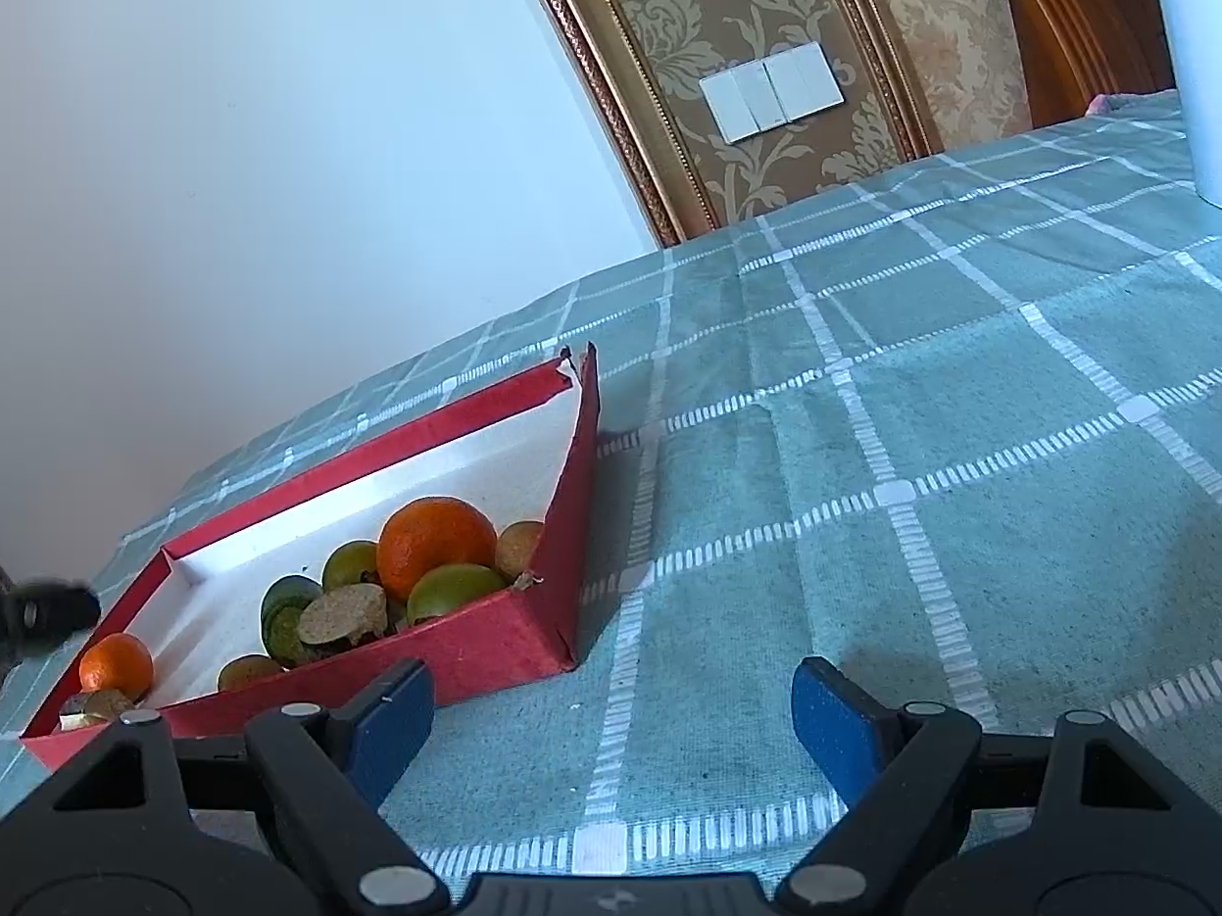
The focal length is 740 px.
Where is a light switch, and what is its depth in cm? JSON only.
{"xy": [804, 83], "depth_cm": 79.5}
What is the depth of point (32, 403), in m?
0.866
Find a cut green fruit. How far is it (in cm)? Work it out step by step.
Location: (444, 587)
Edge pixels: (408, 605), (491, 568)
Span in pixels = √((491 - 408)² + (605 - 568)²) = 91 px
True span ≈ 3.0 cm
Depth = focal length × true span / span in pixels = 740 × 3.0 / 91 = 24.4 cm
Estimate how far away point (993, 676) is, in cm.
14.7
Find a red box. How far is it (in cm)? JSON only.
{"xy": [514, 446], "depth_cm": 37.7}
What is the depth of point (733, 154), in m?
0.822
